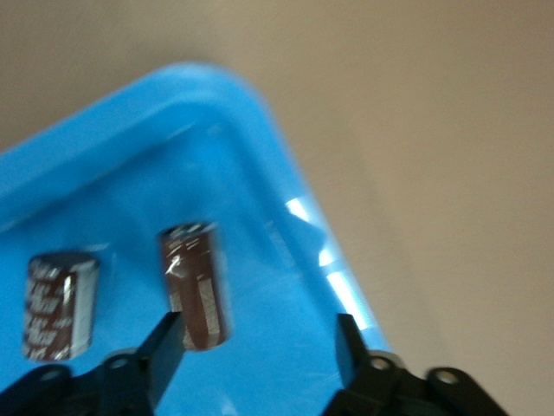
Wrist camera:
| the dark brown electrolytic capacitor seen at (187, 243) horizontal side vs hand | left |
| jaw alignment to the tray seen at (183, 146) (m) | left by 0.04 / up by 0.09 |
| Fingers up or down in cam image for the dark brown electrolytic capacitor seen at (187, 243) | up |
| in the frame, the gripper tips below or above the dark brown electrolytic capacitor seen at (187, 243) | below |
